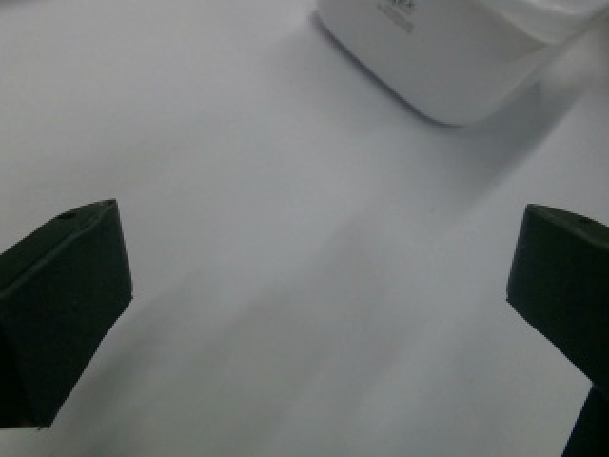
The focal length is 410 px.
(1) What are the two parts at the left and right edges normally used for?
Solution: They are normally used to grasp and hold objects.
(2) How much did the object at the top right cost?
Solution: I can't tell its price from the photo.
(3) the depth at the container near <459, 48>?
Solution: 16.0 centimeters
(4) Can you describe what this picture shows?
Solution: Two dark gripper fingers reach in from the left and right over a plain pale surface, with part of a white, rounded plastic object with small dark markings at the top right.
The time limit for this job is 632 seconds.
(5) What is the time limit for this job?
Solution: 632 seconds
